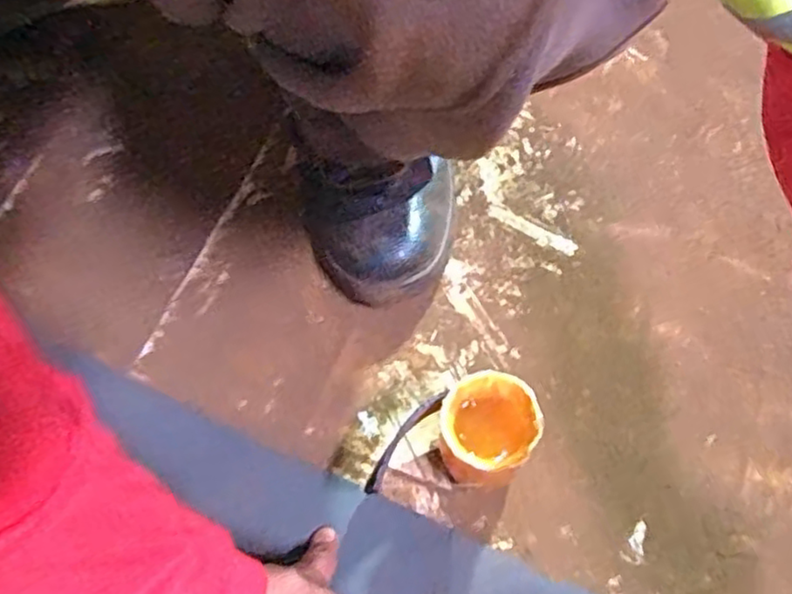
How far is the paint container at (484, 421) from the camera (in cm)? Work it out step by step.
Edges: (490, 370), (490, 487)
Physical size ≈ 7.6 cm
Size in the image = 487 - 370 = 117 px
Focal length ≈ 690 px
Depth = focal length × physical size / size in the image = 690 × 7.6 / 117 = 44.8 cm
